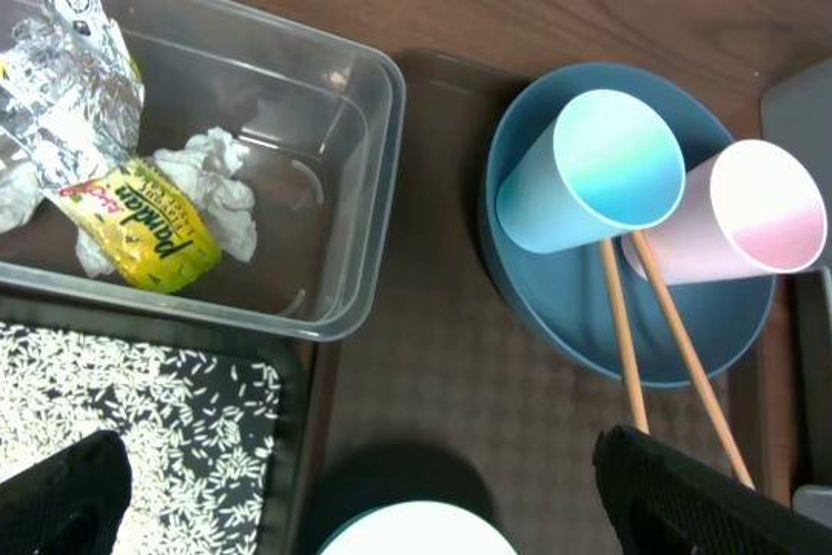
**how far forward must the claw go to be level with the pink cup located at (764, 236)
(Unit: inches)**
8.0

**Relative to my gripper, is the pale blue bowl located at (549, 284) on the left or the right?**
right

**How far in front of the end effector tip, along its axis, is the pale blue bowl located at (549, 284) in inches?**
8.5

**Align with the pink cup located at (764, 236): left or right?**
right

